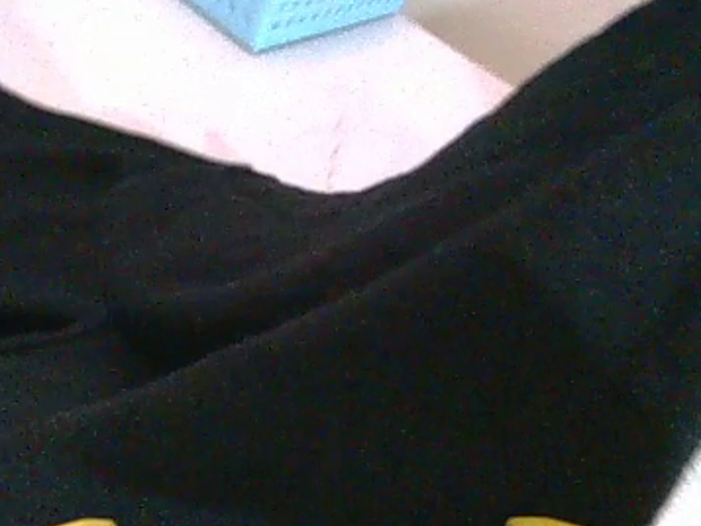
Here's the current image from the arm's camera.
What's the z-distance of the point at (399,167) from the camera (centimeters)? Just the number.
52.1
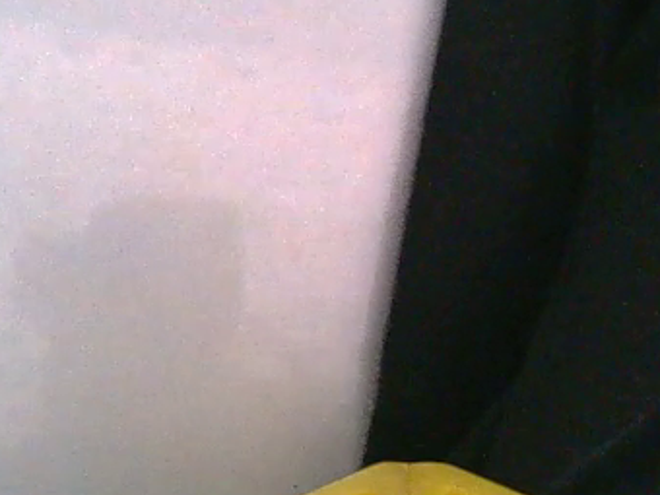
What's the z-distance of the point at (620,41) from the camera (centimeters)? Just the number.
12.2
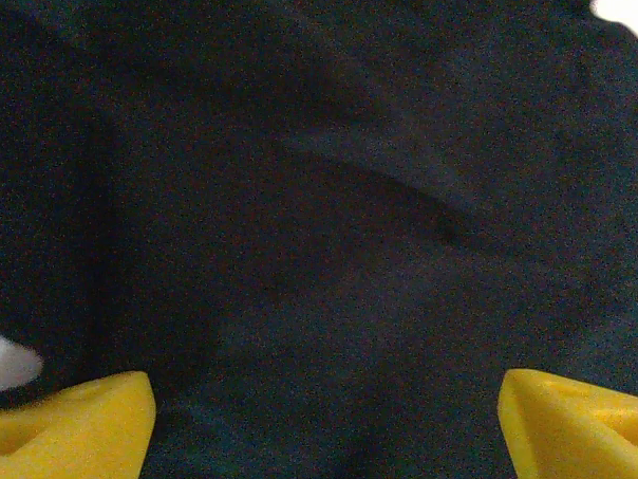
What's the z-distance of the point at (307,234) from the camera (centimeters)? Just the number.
13.2
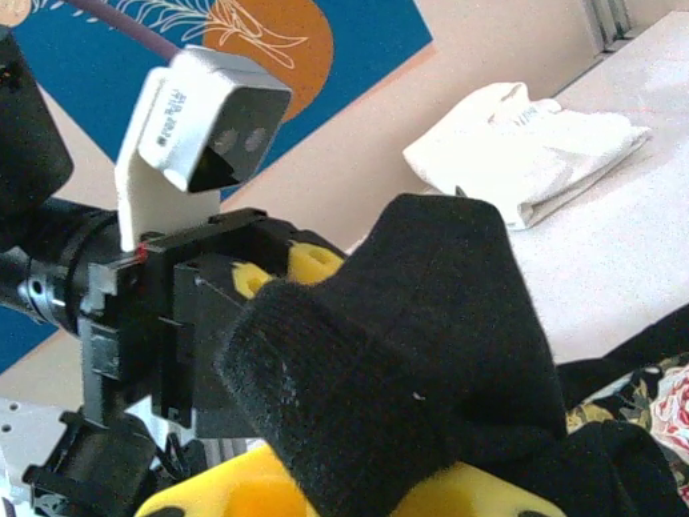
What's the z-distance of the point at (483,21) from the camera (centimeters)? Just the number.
68.9
